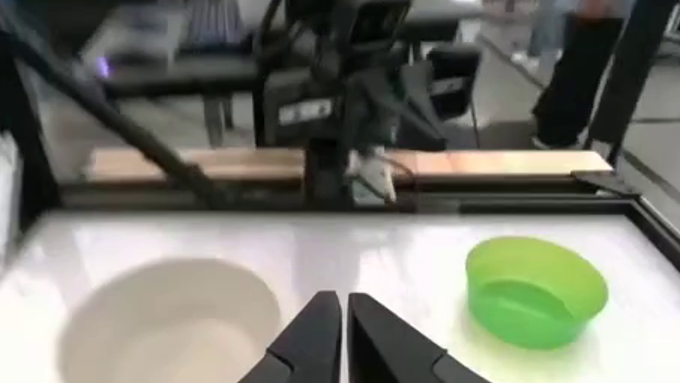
(1) Compared with the jaws, is the beige-grey bowl located at (170,350) on the left or the right?
Solution: left
(2) tcp to the beige-grey bowl located at (170,350) along the approach axis, how far
Give it in centimeters. Roughly is fine.
Solution: 25
(3) To get the beige-grey bowl located at (170,350) straight ahead of the gripper, up or down in its camera view?
Solution: down
